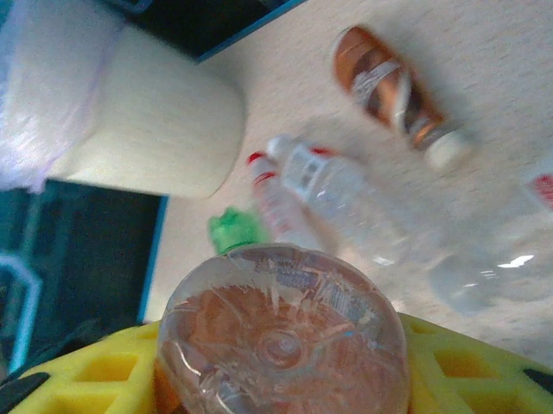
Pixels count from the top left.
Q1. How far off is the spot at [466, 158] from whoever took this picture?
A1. 264 millimetres

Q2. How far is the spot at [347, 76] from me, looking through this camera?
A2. 309 millimetres

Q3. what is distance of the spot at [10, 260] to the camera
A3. 631 millimetres

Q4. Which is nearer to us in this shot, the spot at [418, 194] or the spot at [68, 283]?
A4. the spot at [418, 194]

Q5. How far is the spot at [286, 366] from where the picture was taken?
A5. 67 millimetres

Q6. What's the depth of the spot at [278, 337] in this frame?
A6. 70 millimetres

